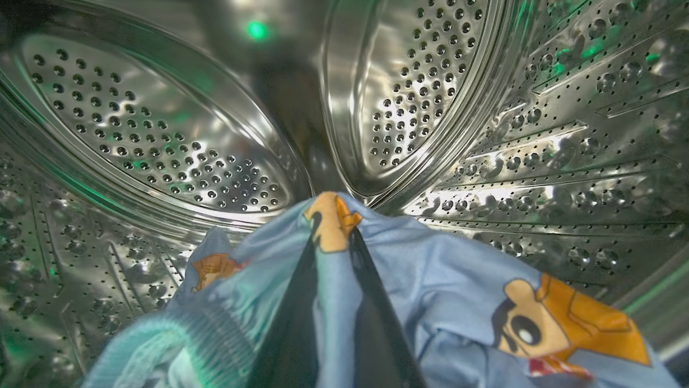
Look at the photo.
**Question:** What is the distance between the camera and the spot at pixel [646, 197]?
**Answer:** 6.9 inches

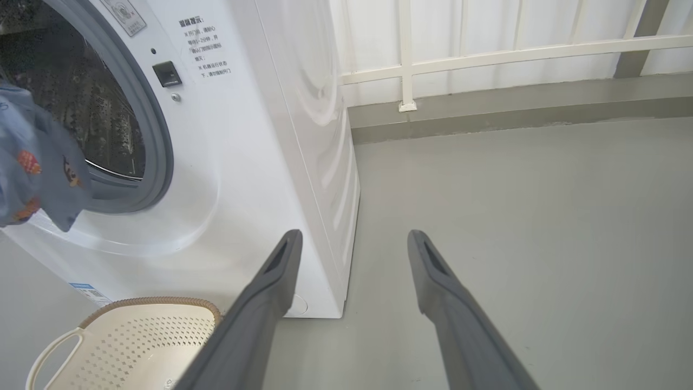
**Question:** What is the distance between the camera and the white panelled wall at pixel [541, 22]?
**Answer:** 32.6 inches

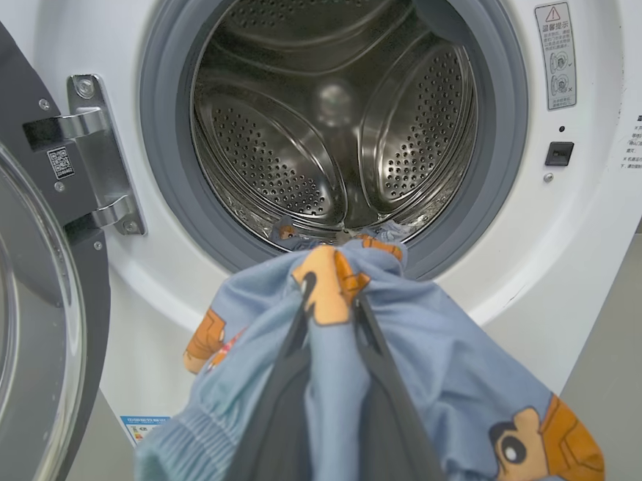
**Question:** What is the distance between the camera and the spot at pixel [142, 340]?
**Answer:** 15.8 inches

